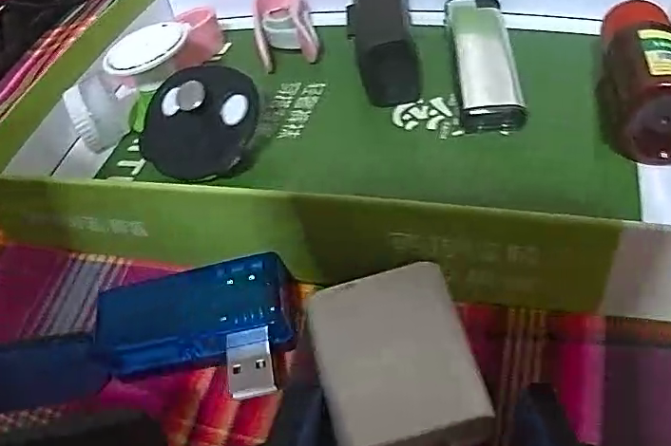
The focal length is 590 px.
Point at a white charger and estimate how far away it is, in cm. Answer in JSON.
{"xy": [396, 380], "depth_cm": 10.9}
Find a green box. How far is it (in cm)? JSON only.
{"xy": [515, 269], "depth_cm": 13.1}
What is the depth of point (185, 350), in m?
0.131
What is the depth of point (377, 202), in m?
0.123
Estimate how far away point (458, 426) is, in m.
0.104
